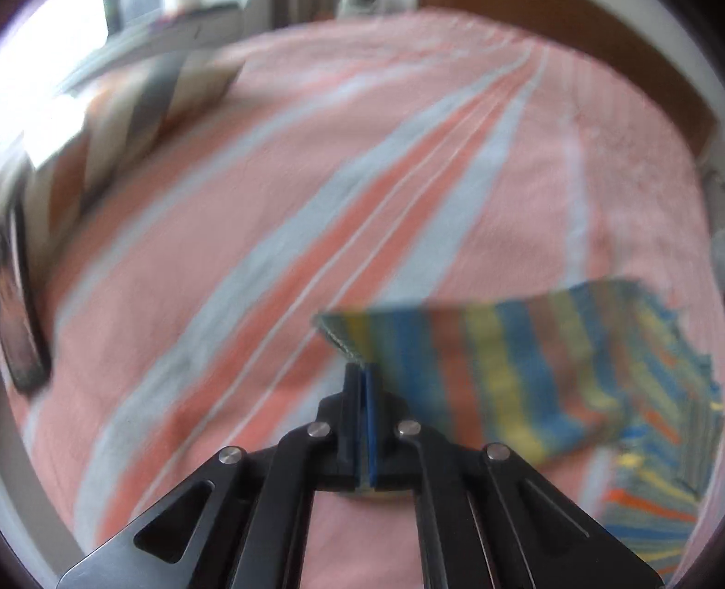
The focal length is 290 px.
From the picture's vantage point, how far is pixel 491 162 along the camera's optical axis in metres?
0.244

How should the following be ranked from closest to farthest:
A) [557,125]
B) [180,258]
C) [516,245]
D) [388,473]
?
[388,473]
[180,258]
[516,245]
[557,125]

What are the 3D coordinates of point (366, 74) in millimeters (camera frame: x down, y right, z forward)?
(-327, 7, 328)

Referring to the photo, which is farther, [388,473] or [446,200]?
[446,200]

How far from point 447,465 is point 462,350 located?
9.4 cm

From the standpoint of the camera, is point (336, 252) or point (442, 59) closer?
point (336, 252)

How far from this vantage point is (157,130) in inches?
7.52

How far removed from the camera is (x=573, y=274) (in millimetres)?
190

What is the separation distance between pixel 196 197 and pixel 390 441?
21.3 centimetres

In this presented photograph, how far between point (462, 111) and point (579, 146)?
25.7 centimetres

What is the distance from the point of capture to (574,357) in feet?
0.484

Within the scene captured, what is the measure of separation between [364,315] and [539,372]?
0.371ft

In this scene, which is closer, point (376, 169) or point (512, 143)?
point (376, 169)

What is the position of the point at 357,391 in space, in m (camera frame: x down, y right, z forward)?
(0.035, -0.002, 0.100)

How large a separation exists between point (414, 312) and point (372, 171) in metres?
0.123

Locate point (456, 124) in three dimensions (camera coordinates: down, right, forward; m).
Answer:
(-0.198, 0.109, 0.275)

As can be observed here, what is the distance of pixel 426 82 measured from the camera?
33.9 cm

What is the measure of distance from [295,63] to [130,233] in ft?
1.244

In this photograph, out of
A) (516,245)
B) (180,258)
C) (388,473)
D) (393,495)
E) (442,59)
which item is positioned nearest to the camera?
(388,473)

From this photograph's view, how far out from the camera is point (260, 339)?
14.3 cm

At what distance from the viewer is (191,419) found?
0.386ft

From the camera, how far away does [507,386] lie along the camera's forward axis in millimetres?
139

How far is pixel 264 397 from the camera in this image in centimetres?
12.9
